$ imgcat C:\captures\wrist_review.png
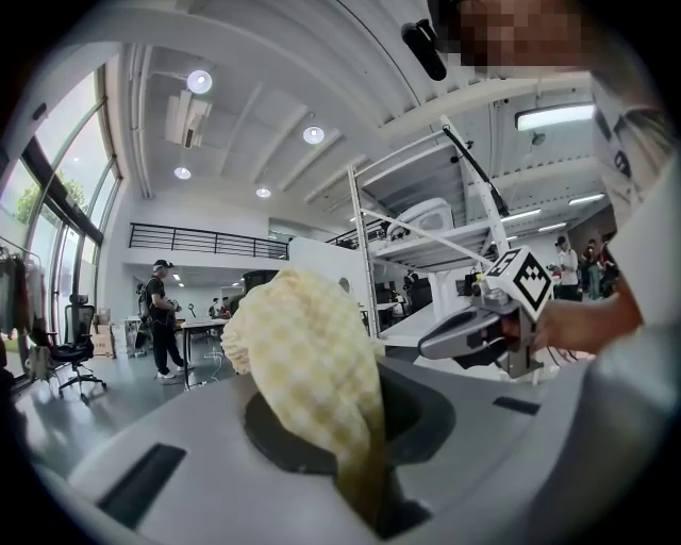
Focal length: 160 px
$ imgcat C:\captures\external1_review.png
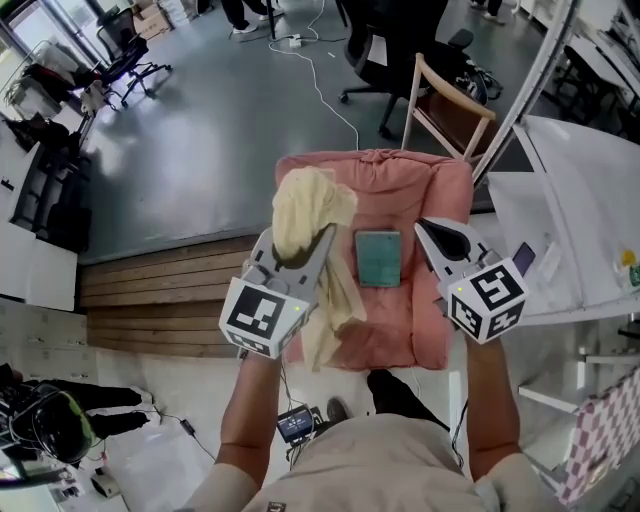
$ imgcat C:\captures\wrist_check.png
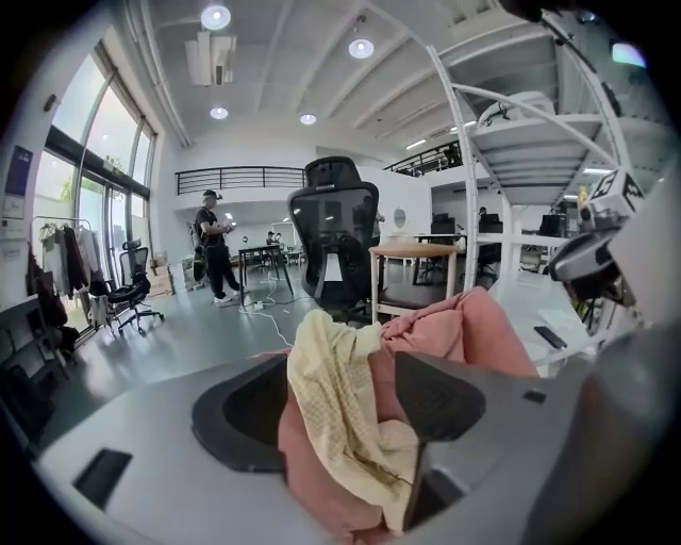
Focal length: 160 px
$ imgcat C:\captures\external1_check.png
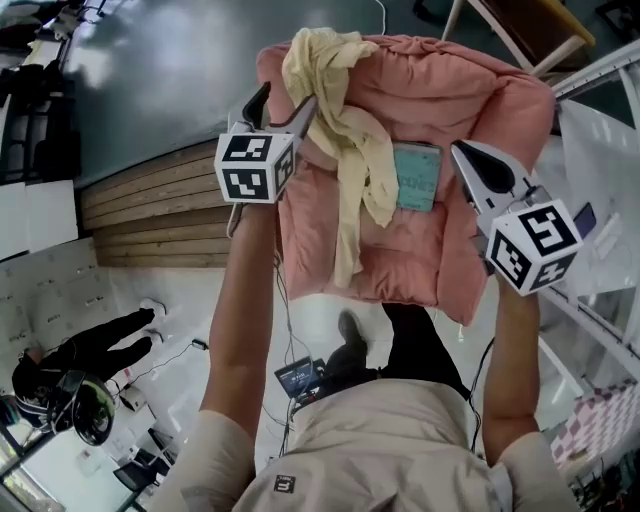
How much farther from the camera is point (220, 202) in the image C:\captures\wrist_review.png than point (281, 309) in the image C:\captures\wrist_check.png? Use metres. 3.27 m
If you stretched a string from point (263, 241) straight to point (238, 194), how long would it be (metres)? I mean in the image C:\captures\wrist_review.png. about 2.28 m
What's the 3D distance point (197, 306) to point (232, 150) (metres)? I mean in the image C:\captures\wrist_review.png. about 5.91 m
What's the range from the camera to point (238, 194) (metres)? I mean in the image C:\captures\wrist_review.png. about 5.60 m
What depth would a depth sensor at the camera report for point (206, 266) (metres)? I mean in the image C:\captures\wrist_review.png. about 4.57 m
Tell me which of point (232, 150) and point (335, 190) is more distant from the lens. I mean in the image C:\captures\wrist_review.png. point (335, 190)
